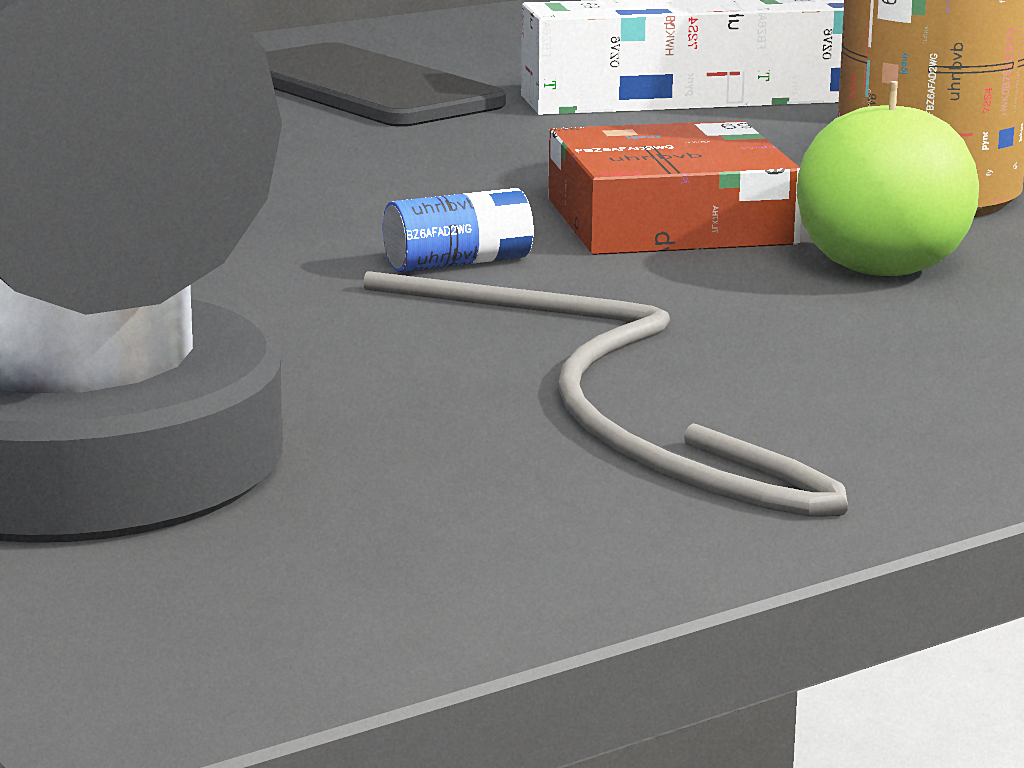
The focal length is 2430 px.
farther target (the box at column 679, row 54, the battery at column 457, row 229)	The box.
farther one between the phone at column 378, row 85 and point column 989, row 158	The phone at column 378, row 85.
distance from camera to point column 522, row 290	33.4 inches.
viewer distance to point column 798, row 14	44.3 inches.
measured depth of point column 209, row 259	25.9 inches.
